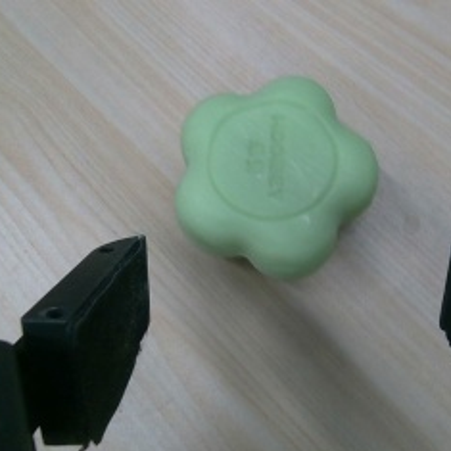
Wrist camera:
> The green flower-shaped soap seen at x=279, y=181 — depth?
12.3 cm
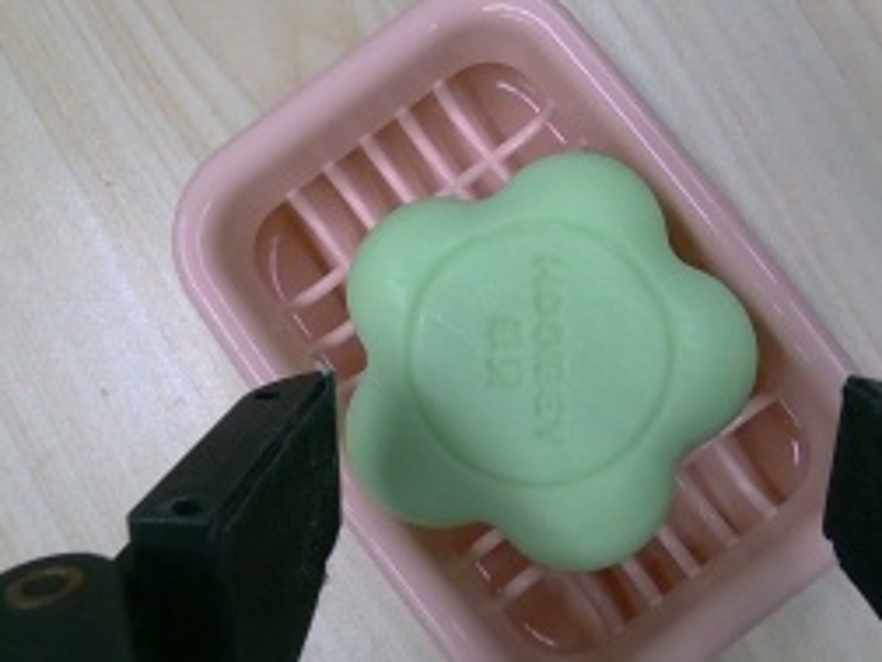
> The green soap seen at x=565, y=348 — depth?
11.1 cm
